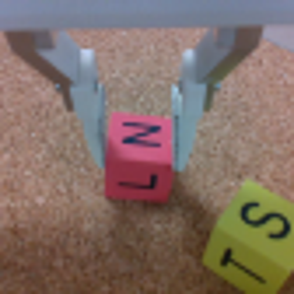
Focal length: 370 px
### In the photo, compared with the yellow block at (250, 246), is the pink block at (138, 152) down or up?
up

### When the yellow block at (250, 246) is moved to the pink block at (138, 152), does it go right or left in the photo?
left

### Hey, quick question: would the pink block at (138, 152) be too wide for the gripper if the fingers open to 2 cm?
yes

